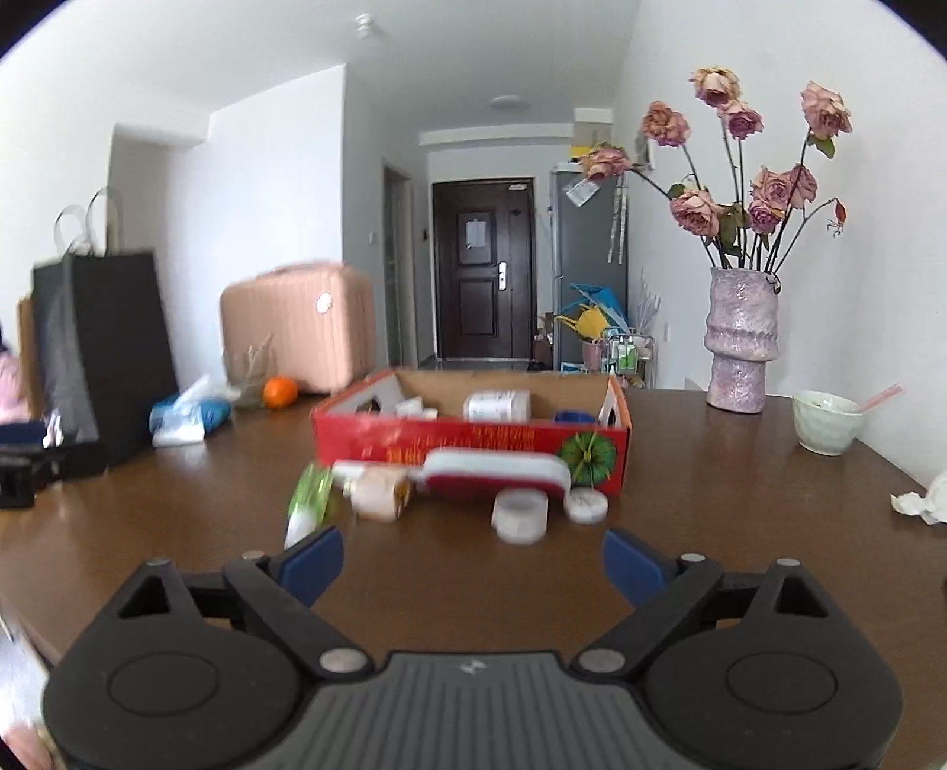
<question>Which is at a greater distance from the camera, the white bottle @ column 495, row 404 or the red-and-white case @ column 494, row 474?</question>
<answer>white bottle</answer>
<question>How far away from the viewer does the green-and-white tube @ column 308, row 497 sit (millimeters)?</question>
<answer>358</answer>
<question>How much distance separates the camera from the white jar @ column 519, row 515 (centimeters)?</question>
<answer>33.3</answer>
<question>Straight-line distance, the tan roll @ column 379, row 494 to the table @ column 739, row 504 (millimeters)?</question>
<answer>336</answer>
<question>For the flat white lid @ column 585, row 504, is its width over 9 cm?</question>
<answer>No</answer>
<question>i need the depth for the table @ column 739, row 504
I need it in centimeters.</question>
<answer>36.4</answer>
